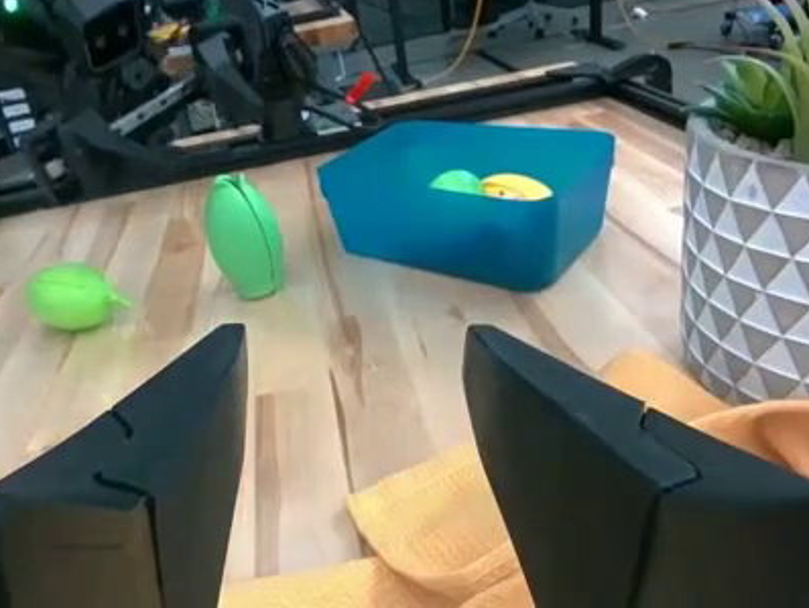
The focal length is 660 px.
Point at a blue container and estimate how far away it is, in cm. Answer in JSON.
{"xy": [505, 242], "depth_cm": 40.7}
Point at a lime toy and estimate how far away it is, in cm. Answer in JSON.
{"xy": [76, 299], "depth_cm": 46.2}
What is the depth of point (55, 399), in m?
0.408
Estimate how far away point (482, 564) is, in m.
0.213
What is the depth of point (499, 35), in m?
4.891
